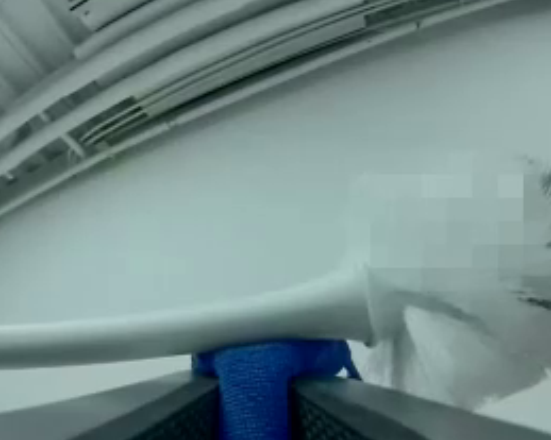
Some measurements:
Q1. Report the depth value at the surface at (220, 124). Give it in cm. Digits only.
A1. 158.2

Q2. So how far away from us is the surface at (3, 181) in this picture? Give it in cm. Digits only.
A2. 196.7

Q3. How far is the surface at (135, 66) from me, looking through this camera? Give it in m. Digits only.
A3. 1.398

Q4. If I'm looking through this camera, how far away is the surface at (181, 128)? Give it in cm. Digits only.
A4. 166.2

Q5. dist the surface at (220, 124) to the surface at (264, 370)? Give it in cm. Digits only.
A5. 160.5

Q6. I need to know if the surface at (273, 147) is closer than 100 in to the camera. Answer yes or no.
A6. Yes.

